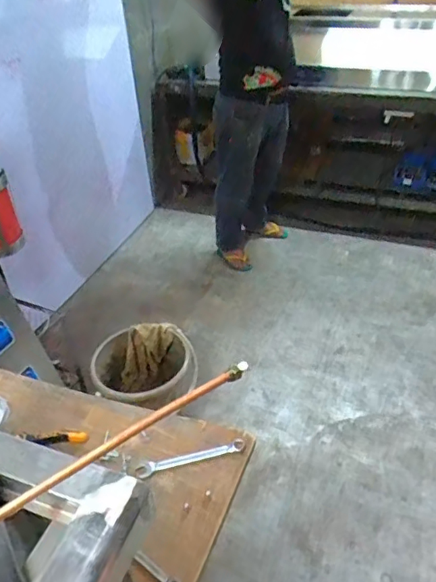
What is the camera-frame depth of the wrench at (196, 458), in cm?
81.5
